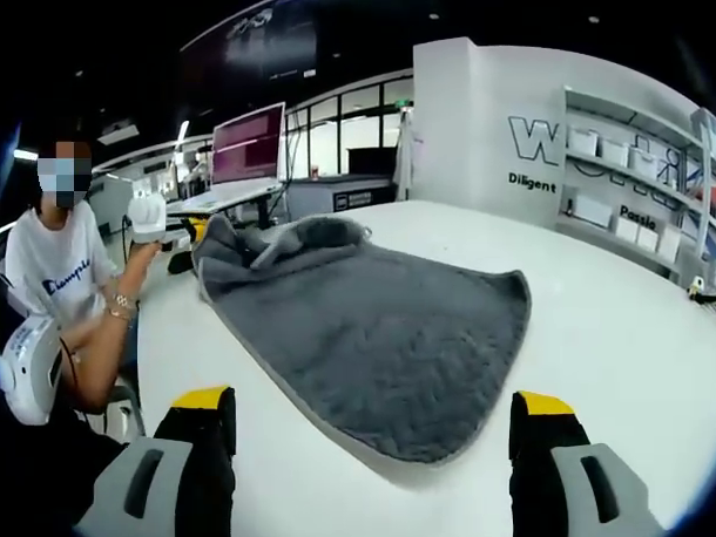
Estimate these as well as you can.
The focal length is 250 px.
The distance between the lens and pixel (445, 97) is 2.150 m.
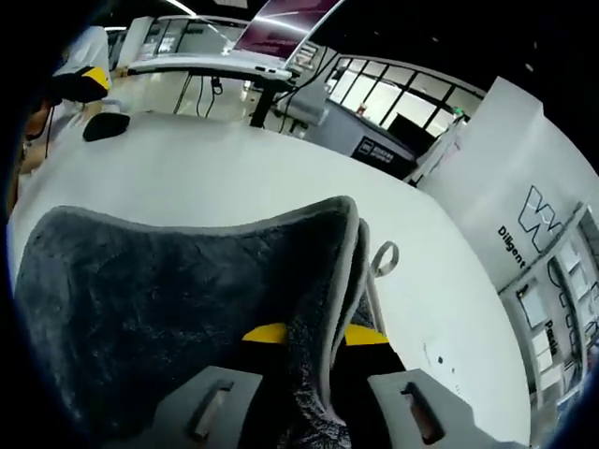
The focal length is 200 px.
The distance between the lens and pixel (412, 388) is 0.047 m.
